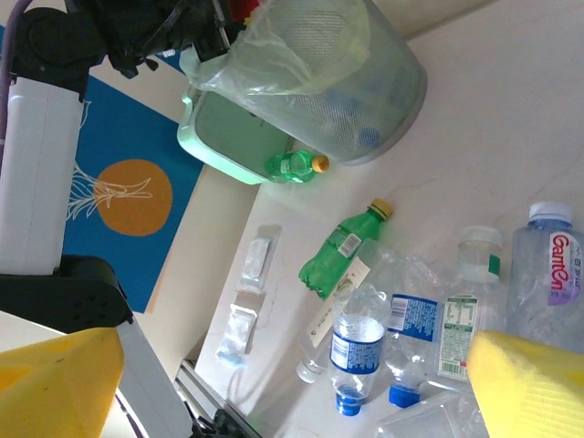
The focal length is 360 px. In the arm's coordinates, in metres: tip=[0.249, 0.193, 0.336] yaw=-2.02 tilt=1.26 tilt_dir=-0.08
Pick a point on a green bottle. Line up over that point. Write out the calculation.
Green bottle: pixel (342, 251)
Where the gripper would land: right of the picture
Error right in the picture ≈ -0.191 m
Error up in the picture ≈ 0.221 m
Picture right, in the arm's axes = (cos(yaw), sin(yaw)) = (cos(-2.02), sin(-2.02)) = (-0.434, -0.901)
Picture up, in the arm's axes = (-sin(yaw), cos(yaw)) = (0.901, -0.434)
Move = error right × picture right + error up × picture up = -0.191 × (-0.434, -0.901) + 0.221 × (0.901, -0.434) = (0.282, 0.076) m
Target = tip + move = (0.249, 0.193) + (0.282, 0.076) = (0.531, 0.269) m
Distance to move = √(0.282² + 0.076²) = 0.292 m
Lined up before moving (within 0.02 m)? 0.292 ≥ 0.02, so no
